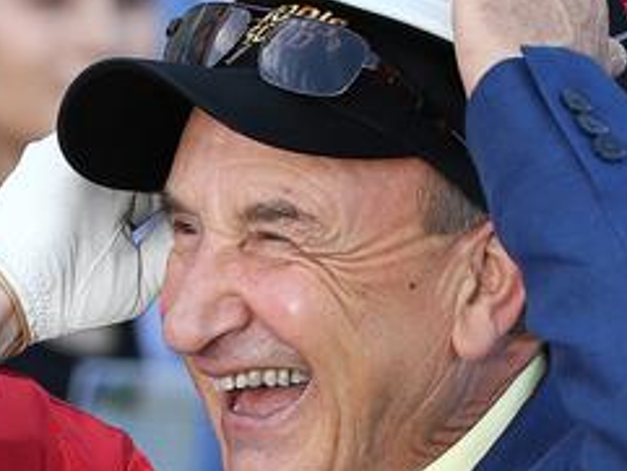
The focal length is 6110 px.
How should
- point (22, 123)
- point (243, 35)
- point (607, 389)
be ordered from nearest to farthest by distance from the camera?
1. point (607, 389)
2. point (243, 35)
3. point (22, 123)

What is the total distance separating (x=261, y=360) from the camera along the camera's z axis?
6.85 m

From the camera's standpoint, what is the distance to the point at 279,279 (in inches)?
268

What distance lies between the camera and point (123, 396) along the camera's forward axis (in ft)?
35.5

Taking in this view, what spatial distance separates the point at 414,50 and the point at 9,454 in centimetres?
102

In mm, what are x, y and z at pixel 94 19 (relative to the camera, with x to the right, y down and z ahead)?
(-447, -442, 12490)

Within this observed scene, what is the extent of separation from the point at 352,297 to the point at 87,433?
0.97 meters

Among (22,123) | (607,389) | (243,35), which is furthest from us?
(22,123)

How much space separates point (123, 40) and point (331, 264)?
577 centimetres

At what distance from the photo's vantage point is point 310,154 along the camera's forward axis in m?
6.70

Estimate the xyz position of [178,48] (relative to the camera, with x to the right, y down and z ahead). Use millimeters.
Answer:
(-156, -216, 7041)

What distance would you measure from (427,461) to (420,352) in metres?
0.19

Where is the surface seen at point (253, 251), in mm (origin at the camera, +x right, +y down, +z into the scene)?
(-67, 18, 6877)

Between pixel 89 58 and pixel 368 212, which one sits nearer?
pixel 368 212

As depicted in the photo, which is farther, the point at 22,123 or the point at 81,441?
the point at 22,123

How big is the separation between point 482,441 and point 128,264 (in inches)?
27.3

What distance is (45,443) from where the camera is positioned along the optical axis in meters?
7.47

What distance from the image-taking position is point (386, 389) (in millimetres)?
6828

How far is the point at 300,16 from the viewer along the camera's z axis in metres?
6.71

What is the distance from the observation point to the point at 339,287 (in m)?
6.76

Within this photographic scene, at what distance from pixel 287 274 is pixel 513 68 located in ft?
2.64

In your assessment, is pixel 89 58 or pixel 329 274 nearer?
pixel 329 274

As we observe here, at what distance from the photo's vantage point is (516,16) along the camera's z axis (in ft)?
20.3
